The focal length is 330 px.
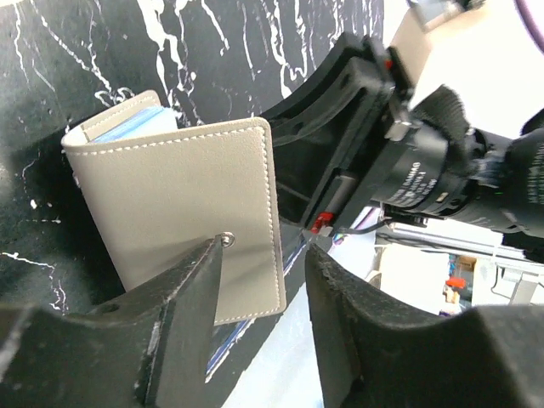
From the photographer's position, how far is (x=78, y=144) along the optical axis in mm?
136

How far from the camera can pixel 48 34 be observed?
13.7 centimetres

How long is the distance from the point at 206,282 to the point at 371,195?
0.105 meters

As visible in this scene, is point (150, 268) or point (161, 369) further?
point (150, 268)

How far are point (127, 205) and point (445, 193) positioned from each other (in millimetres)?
161

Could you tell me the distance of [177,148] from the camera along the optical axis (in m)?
0.128

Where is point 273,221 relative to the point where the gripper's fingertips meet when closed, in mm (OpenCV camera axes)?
(5, -12, 1)

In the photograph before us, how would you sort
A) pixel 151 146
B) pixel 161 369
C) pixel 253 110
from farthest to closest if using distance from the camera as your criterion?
1. pixel 253 110
2. pixel 151 146
3. pixel 161 369

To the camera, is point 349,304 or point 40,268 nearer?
point 349,304

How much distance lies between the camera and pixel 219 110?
23.9 centimetres

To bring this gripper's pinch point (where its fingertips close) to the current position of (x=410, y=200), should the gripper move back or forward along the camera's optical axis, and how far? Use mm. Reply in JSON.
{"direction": "forward", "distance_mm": 37}

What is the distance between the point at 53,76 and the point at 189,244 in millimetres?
93

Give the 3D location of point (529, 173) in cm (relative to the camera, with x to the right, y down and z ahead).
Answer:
(12.1, -1.5, 15.0)

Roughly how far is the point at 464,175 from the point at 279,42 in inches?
7.81

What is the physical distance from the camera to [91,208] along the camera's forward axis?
139mm

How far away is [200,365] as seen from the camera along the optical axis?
0.097m

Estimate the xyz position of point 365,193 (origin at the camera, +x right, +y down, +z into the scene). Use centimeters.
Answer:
(5.2, -0.7, 17.4)

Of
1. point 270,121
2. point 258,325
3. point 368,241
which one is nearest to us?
point 270,121

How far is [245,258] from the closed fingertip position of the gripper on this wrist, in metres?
0.012

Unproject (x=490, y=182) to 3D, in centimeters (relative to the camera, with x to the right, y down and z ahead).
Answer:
(11.8, -1.3, 17.3)

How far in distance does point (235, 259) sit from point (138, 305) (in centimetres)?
8.1

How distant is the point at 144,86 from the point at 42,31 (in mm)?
53

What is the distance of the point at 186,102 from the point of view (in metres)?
0.210

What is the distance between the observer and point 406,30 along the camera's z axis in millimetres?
148

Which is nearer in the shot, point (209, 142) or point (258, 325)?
point (209, 142)

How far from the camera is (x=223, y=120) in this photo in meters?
0.243

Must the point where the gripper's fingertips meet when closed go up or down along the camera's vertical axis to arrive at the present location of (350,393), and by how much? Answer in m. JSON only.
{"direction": "down", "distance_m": 0.019}
